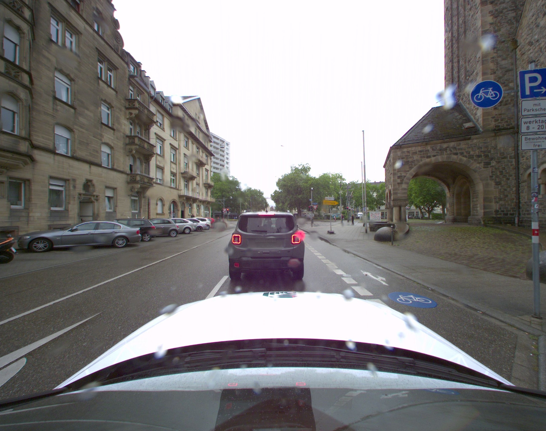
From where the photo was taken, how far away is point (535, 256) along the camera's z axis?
15.1ft

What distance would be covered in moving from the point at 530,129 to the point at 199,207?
40665 mm

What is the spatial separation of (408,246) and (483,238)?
4164 mm

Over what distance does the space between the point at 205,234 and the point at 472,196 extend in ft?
72.1

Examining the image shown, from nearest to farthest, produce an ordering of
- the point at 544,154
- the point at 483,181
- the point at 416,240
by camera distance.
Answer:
the point at 416,240
the point at 544,154
the point at 483,181

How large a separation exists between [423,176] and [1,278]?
27.8 m

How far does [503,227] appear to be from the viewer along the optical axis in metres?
11.7

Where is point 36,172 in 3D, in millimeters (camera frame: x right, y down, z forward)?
(-14447, -2473, 12277)

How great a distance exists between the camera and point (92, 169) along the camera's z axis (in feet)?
52.7

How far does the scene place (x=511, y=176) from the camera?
13454mm

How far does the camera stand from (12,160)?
10.5 m

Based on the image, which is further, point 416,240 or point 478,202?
point 478,202

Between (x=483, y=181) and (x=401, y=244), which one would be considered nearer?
(x=401, y=244)

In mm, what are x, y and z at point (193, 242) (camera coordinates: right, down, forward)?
(-5196, 1768, 12775)

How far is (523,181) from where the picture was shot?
12.8 metres

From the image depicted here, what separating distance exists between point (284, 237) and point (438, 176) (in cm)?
2222

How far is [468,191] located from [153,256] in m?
23.8

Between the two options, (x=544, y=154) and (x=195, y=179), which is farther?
(x=195, y=179)

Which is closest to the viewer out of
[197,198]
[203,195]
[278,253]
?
[278,253]

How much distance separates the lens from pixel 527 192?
12.6 metres

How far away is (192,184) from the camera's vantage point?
35.7m

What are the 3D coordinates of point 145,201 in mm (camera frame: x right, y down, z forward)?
(-14569, -1408, 22648)

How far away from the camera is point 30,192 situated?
1205 centimetres
